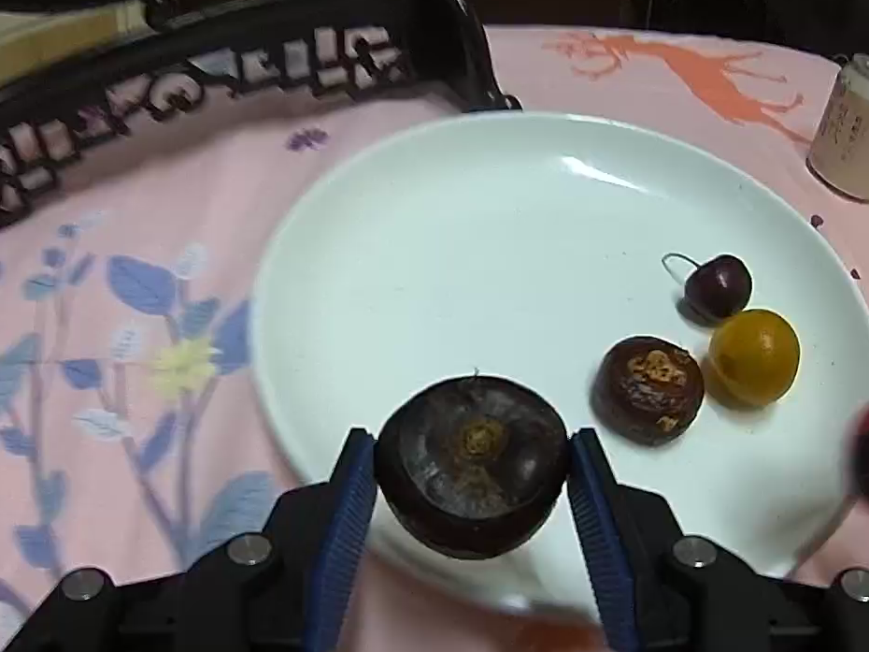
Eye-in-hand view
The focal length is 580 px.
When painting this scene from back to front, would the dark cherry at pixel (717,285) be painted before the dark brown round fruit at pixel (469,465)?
Yes.
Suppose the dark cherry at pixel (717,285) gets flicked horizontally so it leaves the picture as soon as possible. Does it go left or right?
Right.
